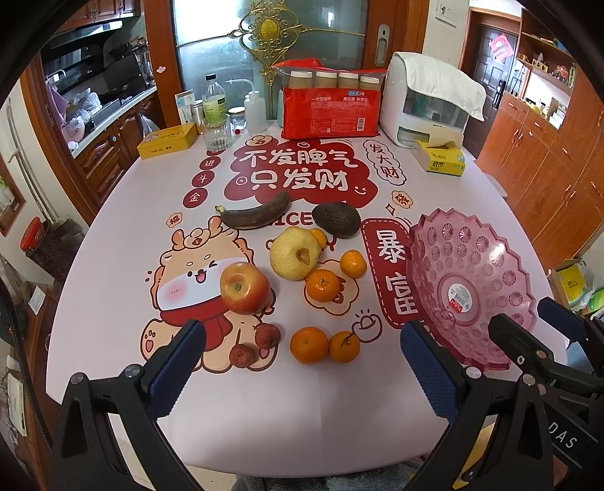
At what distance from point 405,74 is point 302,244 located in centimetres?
51.3

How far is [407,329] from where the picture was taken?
10.2cm

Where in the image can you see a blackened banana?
[256,216]

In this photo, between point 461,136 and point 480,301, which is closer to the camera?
point 480,301

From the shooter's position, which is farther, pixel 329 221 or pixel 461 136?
pixel 461 136

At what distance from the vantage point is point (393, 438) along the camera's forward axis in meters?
0.206

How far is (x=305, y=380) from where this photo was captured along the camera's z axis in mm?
256

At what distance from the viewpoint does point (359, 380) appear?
0.255 m

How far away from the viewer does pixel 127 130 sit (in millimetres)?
1171

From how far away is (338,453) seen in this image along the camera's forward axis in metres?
0.200

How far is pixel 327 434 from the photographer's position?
0.706 ft

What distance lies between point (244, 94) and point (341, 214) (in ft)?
1.736

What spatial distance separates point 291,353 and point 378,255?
206mm

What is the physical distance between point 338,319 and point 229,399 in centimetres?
17.8

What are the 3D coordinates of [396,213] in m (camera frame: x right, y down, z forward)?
(0.189, -0.085, 0.425)

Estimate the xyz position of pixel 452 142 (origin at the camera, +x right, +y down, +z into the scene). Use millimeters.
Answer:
(419, -312, 483)

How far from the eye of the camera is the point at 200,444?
7.71 inches

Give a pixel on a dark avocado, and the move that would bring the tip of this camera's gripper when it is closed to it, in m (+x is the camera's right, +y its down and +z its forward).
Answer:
(335, 220), offset (0.055, -0.090, 0.224)

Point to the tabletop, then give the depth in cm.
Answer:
(113,234), 38.3 cm

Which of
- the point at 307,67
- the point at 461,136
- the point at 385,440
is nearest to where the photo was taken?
the point at 385,440
